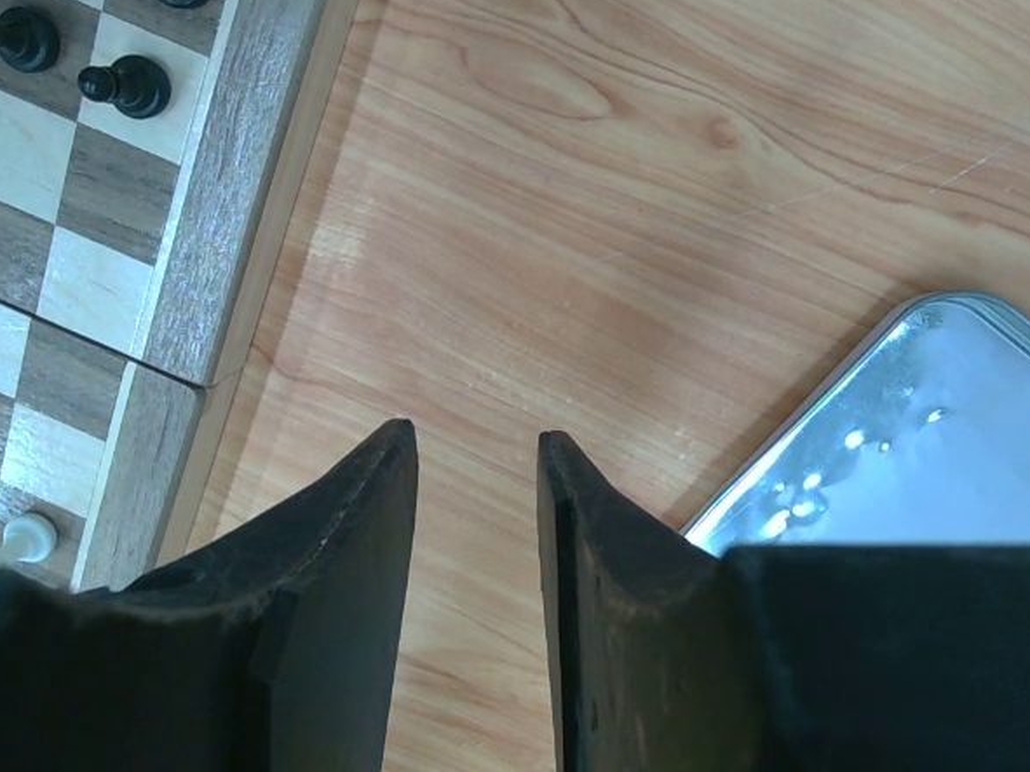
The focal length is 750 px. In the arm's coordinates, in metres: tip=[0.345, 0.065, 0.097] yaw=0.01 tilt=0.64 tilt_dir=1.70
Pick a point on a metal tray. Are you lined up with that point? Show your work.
Metal tray: pixel (964, 441)
Where the gripper would land if it went straight down: (511, 342)
Error right in the image ≈ 0.134 m
Error up in the image ≈ -0.028 m
Image right, in the arm's axes = (cos(yaw), sin(yaw)) = (cos(0.01), sin(0.01)) = (1.000, 0.010)
Image up, in the arm's axes = (-sin(yaw), cos(yaw)) = (-0.010, 1.000)
Move = error right × image right + error up × image up = 0.134 × (1.000, 0.010) + (-0.028) × (-0.010, 1.000) = (0.134, -0.027) m
Target = tip + move = (0.345, 0.065) + (0.134, -0.027) = (0.479, 0.038) m
Distance to move = √(0.134² + (-0.027)²) = 0.137 m
Lined up (within 0.02 m)? 0.137 ≥ 0.02, so no
